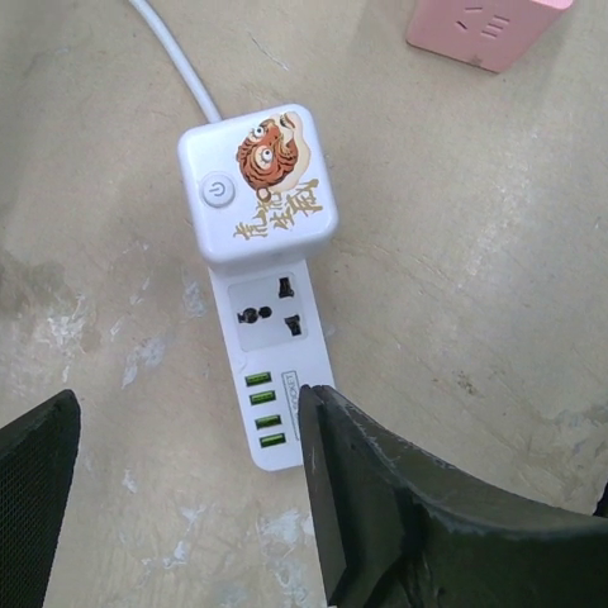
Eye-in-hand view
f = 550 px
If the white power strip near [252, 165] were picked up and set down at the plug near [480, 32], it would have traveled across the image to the right.
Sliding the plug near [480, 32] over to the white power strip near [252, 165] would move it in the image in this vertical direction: down.
